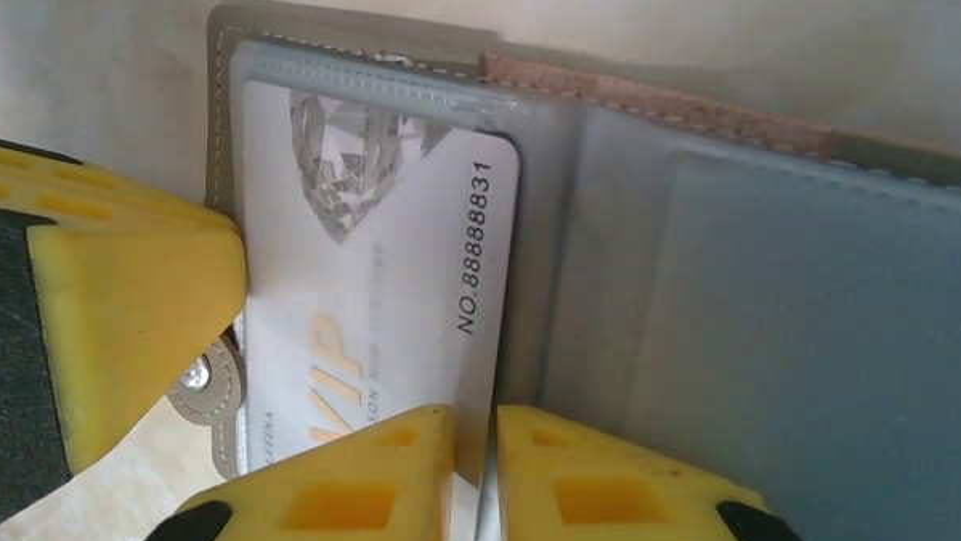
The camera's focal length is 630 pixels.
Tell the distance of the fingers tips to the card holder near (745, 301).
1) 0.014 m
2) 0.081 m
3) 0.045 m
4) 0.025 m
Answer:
3)
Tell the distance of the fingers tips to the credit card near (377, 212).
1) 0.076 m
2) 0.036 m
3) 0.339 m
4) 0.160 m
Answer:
2)
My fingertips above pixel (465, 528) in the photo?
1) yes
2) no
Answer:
1)
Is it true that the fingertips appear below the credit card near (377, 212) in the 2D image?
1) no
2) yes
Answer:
2)
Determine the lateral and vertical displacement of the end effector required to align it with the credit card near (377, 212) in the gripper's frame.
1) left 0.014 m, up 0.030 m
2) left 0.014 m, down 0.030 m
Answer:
1)
